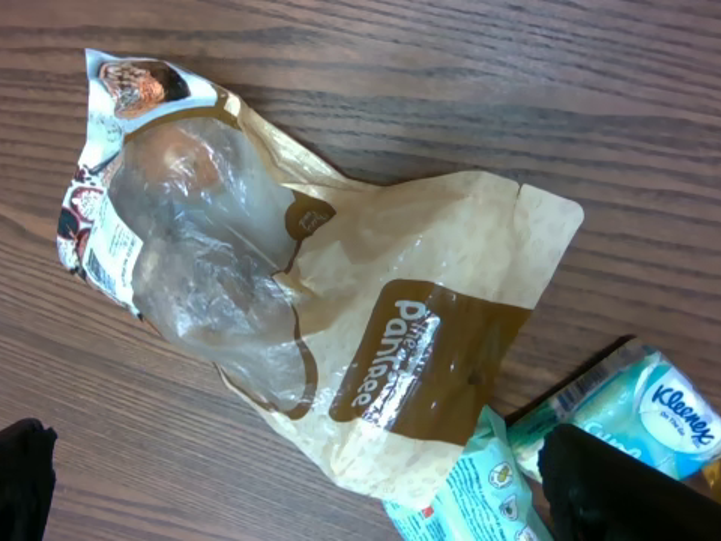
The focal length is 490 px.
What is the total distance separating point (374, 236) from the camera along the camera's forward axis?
0.589ft

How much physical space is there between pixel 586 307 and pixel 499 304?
0.200 feet

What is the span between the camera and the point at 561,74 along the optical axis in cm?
20.1

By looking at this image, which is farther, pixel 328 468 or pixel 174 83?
pixel 328 468

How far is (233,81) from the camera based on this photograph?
215mm

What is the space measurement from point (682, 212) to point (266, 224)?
0.17m

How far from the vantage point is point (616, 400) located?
212mm

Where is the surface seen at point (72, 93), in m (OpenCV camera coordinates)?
(-0.141, -0.087, 0.224)

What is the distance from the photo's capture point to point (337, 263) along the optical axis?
0.18 m

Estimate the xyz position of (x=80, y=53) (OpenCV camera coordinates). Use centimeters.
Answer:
(-13.3, -10.4, 21.8)

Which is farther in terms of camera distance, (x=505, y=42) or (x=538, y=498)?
(x=538, y=498)

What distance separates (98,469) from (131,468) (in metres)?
0.03

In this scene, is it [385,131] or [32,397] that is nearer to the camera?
[385,131]

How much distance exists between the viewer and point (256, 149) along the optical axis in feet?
0.66

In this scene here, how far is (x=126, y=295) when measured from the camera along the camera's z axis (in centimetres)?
21.2

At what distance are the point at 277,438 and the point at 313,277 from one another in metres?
0.13

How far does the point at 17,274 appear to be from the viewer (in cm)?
25.7
